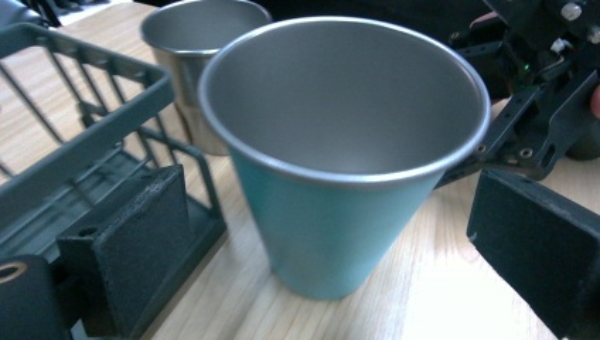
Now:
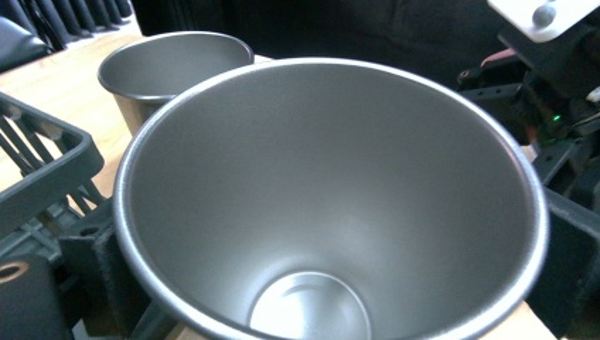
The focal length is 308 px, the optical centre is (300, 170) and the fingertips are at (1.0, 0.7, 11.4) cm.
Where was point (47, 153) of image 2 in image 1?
[121, 94]
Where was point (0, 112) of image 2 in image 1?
[82, 61]
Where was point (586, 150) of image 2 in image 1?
[549, 93]
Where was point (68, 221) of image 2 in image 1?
[123, 160]
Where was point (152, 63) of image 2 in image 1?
[184, 23]
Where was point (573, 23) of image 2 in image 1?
out of view
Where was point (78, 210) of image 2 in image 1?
[137, 151]
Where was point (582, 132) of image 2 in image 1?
[546, 77]
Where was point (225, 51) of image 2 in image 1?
[244, 15]
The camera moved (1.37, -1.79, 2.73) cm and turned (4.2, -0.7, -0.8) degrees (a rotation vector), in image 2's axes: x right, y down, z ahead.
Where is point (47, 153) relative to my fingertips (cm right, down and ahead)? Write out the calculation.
Match in image 1: (121, 94)
Lens distortion: small
With the camera's turn undone = (121, 94) rotated by (-4.2, 0.7, 0.8) degrees = (130, 116)
Parallax in x = 130 − 47 = 83 px
Pixels from centre = 130 − 300 = -170 px
Depth = (focal length × move right − pixels from centre × move ahead) ÷ parallax = (308 × 1.37 − (-170) × 2.73) ÷ 83 = (421.96 − (-464.1)) ÷ 83 = 886.06 ÷ 83 = 10.7 cm
Right of the camera = (x − centre x) × depth ÷ focal length = (47 − 300) × 10.7 ÷ 308 = -8.8 cm
Down from the camera = (y − centre y) × depth ÷ focal length = (153 − 170) × 10.7 ÷ 308 = -0.6 cm
Offset = (right, down, depth) − fingertips = (-8.8, -0.6, 10.7) − (1.0, 0.7, 11.4) = (-9.8, -1.3, -0.7) cm
Between the fingers? no
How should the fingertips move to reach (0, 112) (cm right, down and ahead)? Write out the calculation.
Match in image 1: (82, 61)
Lens distortion: small
With the camera's turn undone = (82, 61) rotated by (-4.2, 0.7, 0.8) degrees = (94, 84)
Parallax in x = 94 − 0 = 94 px
Pixels from centre = 94 − 300 = -206 px
Depth = (focal length × move right − pixels from centre × move ahead) ÷ parallax = (308 × 1.37 − (-206) × 2.73) ÷ 94 = (421.96 − (-562.38)) ÷ 94 = 984.34 ÷ 94 = 10.5 cm
Right of the camera = (x − centre x) × depth ÷ focal length = (0 − 300) × 10.5 ÷ 308 = -10.2 cm
Down from the camera = (y − centre y) × depth ÷ focal length = (112 − 170) × 10.5 ÷ 308 = -2.0 cm
Offset = (right, down, depth) − fingertips = (-10.2, -2.0, 10.5) − (1.0, 0.7, 11.4) = (-11.2, -2.7, -0.9) cm
Between the fingers? no
